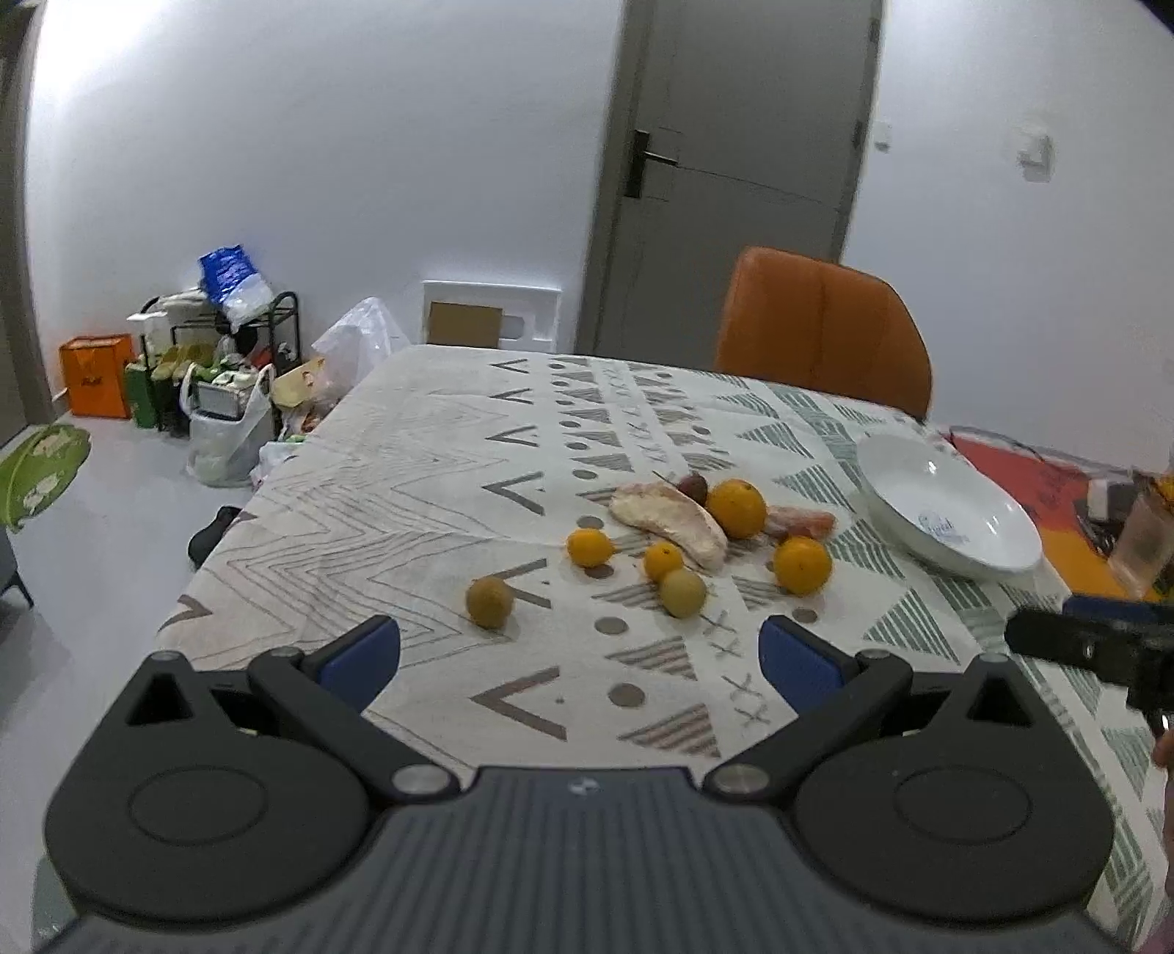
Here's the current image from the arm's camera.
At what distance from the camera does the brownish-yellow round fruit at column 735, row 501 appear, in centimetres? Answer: 36.4 centimetres.
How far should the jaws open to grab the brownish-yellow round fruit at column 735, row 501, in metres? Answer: 0.036 metres.
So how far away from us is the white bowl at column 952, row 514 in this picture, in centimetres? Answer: 44.6 centimetres.
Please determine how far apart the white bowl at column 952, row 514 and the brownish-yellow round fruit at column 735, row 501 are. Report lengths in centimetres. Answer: 27.0 centimetres.
